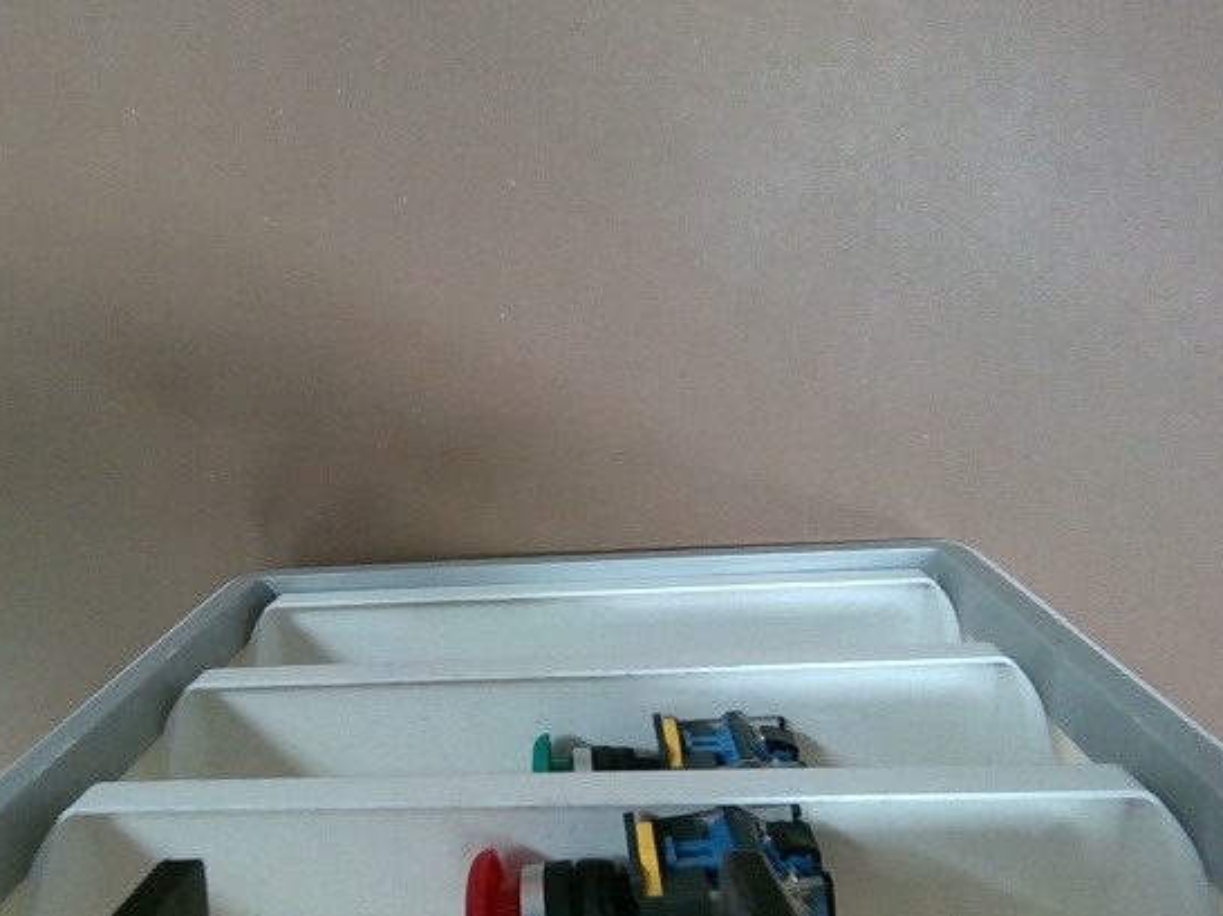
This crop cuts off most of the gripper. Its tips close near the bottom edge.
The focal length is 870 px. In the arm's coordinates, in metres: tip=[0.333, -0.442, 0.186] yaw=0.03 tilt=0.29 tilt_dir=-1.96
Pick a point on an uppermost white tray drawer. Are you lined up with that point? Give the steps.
Uppermost white tray drawer: pixel (832, 605)
Spot straight below the gripper: (467, 875)
Offset right in the image ≈ 0.103 m
Offset up in the image ≈ -0.016 m, ignoring height (the point only appears above the landing spot because of the viewpoint)
Image right, in the arm's axes = (cos(yaw), sin(yaw)) = (cos(0.03), sin(0.03)) = (1.000, 0.030)
Image up, in the arm's axes = (-sin(yaw), cos(yaw)) = (-0.030, 1.000)
Move = offset right × image right + offset up × image up = 0.103 × (1.000, 0.030) + (-0.016) × (-0.030, 1.000) = (0.103, -0.013) m
Goal = tip + move = (0.333, -0.442) + (0.103, -0.013) = (0.436, -0.455) m
Distance to move = √(0.103² + (-0.013)²) = 0.104 m
Lined up (within 0.02 m)? 0.104 ≥ 0.02, so no
